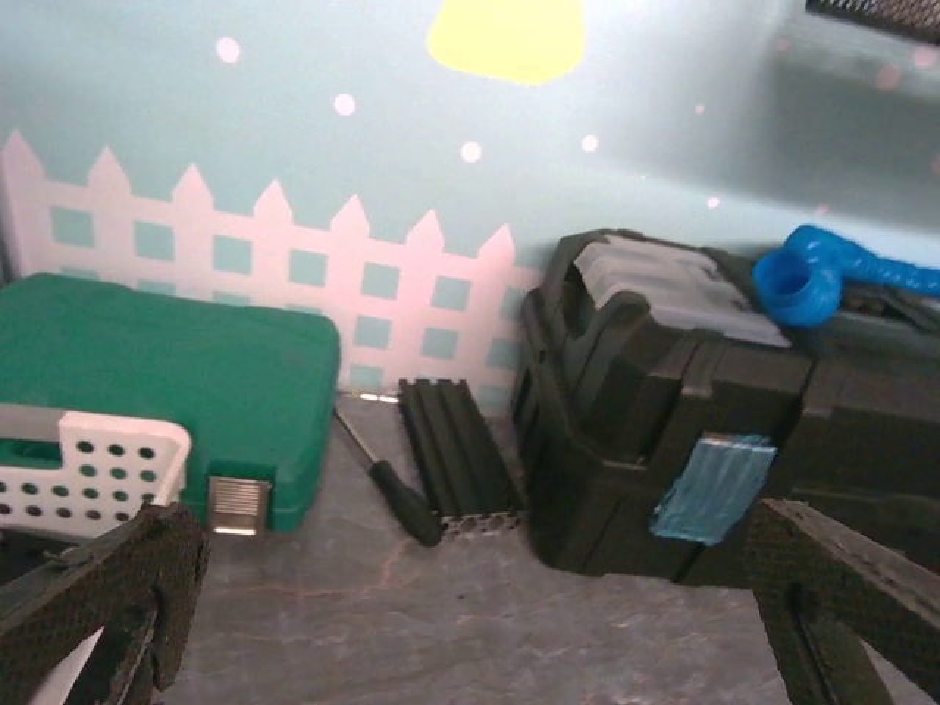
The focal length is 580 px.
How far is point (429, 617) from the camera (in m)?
0.339
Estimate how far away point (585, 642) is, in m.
0.345
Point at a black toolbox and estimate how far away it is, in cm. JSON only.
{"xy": [624, 395], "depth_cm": 30.8}
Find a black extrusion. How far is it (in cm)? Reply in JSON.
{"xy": [472, 492], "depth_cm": 40.6}
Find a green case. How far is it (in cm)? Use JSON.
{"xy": [243, 375], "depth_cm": 41.0}
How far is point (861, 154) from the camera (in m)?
0.455
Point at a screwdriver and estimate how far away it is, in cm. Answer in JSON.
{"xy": [409, 507], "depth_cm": 39.1}
